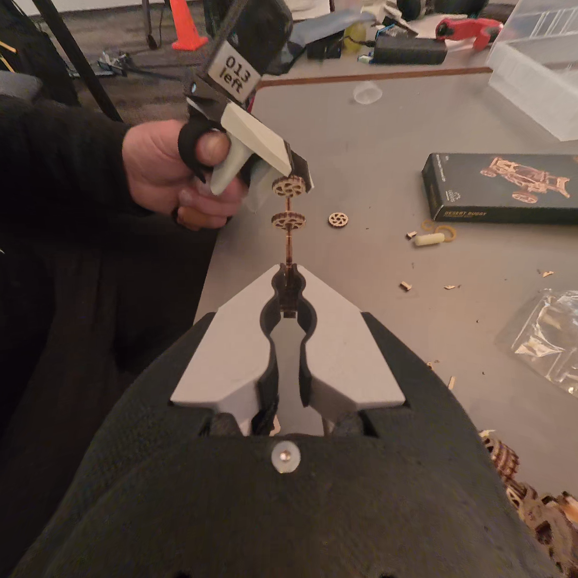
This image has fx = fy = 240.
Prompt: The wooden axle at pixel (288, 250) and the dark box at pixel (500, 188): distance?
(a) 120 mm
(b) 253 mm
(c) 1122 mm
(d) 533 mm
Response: b

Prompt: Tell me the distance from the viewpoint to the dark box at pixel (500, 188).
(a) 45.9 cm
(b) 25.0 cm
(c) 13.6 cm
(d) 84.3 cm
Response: b

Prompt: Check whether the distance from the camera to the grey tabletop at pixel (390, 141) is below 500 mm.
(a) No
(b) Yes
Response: b

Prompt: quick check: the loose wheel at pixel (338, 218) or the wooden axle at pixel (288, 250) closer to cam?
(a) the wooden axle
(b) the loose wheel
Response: a

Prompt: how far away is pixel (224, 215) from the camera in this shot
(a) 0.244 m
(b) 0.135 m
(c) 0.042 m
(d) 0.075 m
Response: a

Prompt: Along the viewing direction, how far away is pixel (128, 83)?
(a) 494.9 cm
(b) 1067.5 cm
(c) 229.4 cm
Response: c

